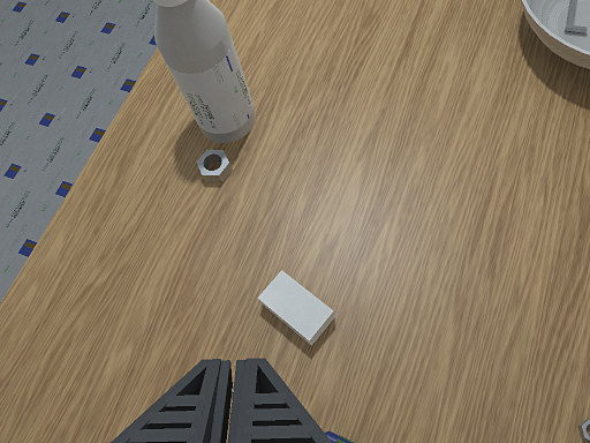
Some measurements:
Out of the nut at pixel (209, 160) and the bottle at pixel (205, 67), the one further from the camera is the nut.
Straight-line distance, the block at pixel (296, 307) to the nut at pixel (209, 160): 16.0 centimetres.
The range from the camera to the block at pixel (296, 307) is 37.4 centimetres.
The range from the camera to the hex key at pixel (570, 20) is 45.7 centimetres.
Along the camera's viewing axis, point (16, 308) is 42.4 centimetres out.
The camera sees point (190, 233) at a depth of 43.1 centimetres.
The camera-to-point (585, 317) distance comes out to 36.3 centimetres.
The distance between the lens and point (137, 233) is 43.8 centimetres.
